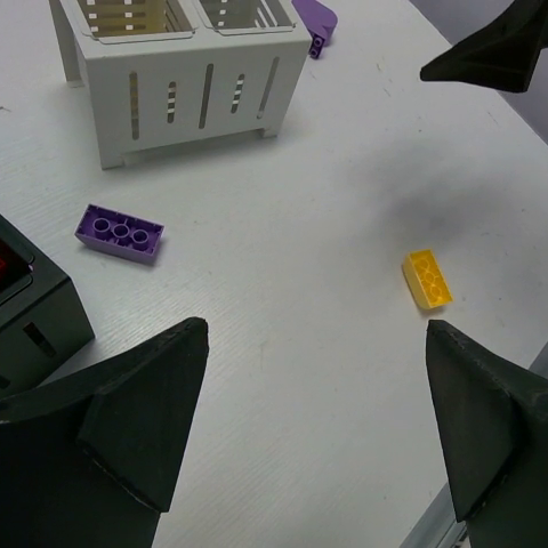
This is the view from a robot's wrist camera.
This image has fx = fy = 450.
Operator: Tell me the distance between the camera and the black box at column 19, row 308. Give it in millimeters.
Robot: 237 millimeters
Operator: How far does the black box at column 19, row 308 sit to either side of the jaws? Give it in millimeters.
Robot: Left by 161 millimeters
